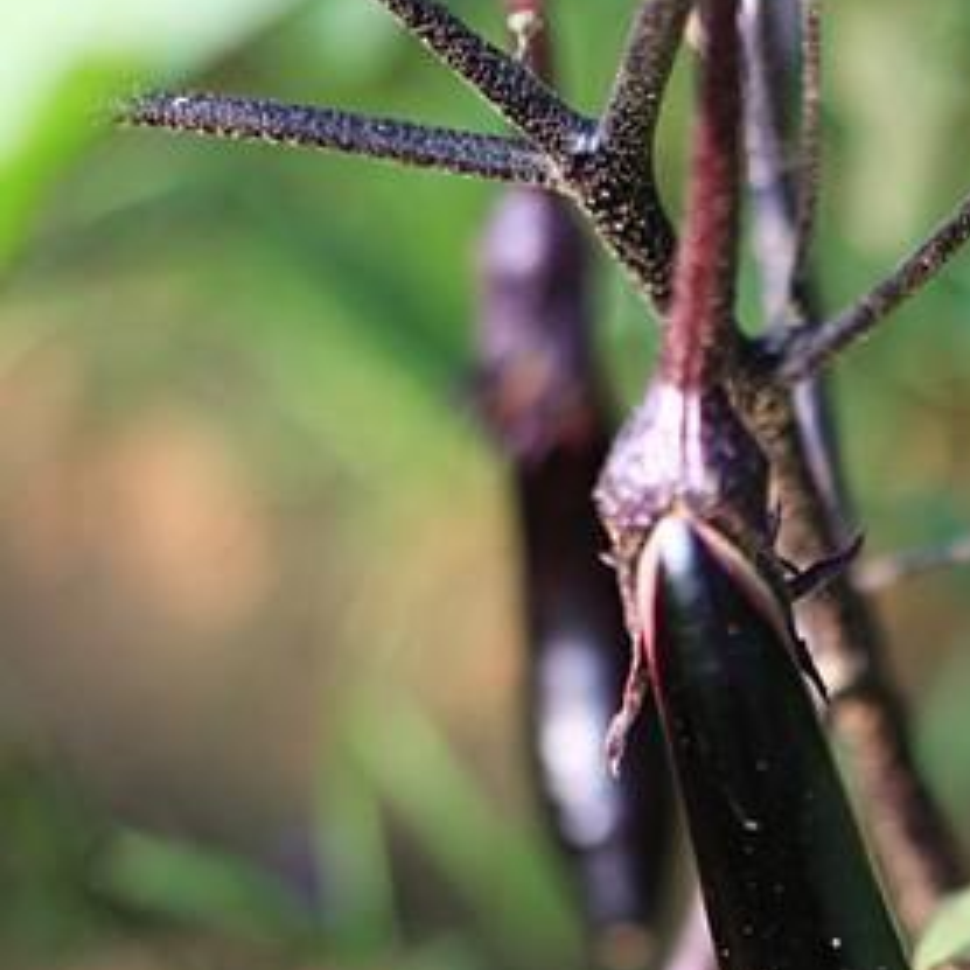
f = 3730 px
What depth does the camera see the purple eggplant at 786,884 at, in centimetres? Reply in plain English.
The camera is separated from the purple eggplant at 786,884 by 66.2 cm.
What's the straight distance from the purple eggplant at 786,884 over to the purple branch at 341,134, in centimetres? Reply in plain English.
The Euclidean distance from the purple eggplant at 786,884 to the purple branch at 341,134 measures 15.7 cm.
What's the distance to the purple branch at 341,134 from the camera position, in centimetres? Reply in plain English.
Measured from the camera, the purple branch at 341,134 is 67.0 cm away.
